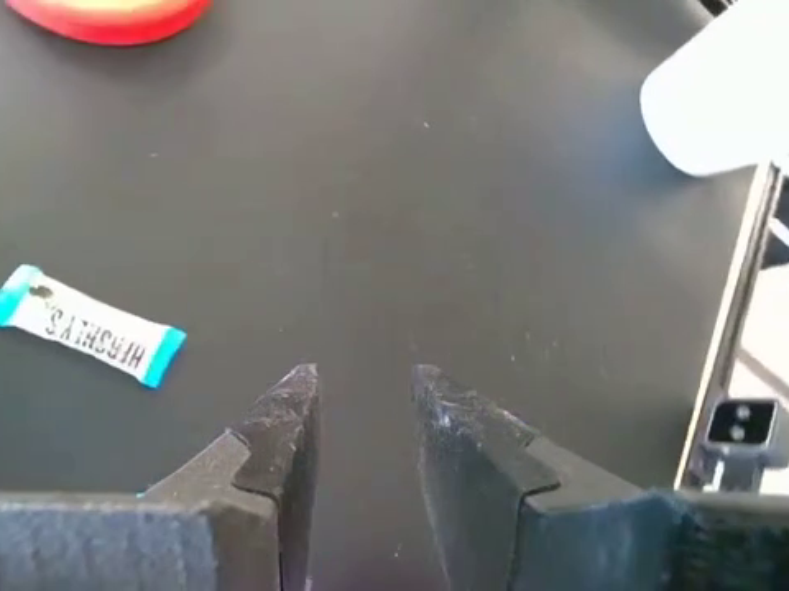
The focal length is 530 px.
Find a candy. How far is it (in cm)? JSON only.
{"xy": [40, 306], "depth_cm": 28.0}
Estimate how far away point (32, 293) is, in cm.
28.1
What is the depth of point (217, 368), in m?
0.310
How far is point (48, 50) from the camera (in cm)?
32.1
